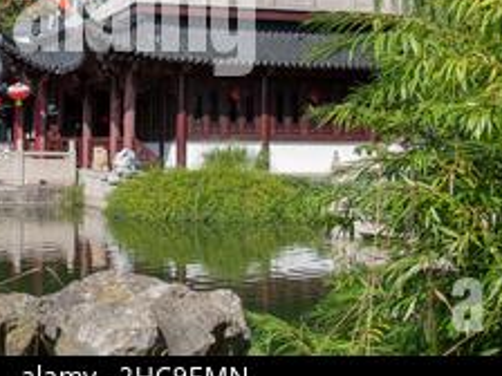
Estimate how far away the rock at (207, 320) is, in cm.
261.9
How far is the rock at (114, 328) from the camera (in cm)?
234.4
